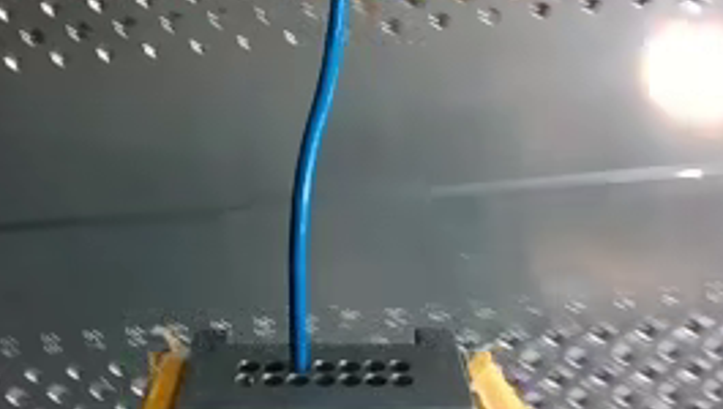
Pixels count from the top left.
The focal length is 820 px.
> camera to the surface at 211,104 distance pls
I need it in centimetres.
Its depth is about 35.2 cm.
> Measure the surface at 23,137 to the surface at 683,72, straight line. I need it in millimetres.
They're about 279 mm apart.
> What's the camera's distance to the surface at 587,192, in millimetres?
360 mm from the camera.
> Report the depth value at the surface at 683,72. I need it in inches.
I'd estimate 13.8 in.
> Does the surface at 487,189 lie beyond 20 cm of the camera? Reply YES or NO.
YES
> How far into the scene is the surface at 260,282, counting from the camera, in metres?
The camera is 0.366 m from the surface at 260,282.
